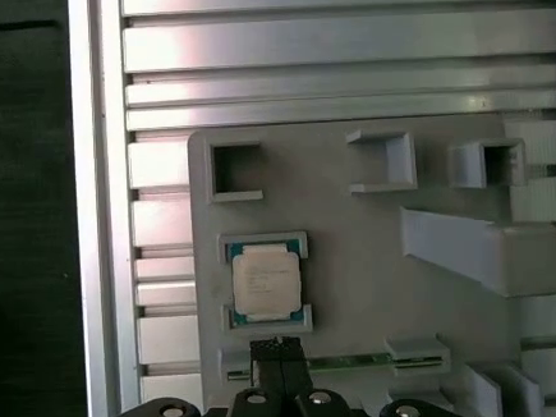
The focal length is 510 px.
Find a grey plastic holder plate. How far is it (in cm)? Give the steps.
Position in the image: (370, 293)
Endpoints: (344, 122), (360, 353)
Span in the image = √((360 - 344)² + (353 - 122)²) = 232 px
True span ≈ 15.6 cm
Depth = focal length × true span / span in the image = 510 × 15.6 / 232 = 34.3 cm
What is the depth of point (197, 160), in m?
0.344
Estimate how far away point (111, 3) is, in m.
0.352
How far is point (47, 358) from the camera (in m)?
1.171
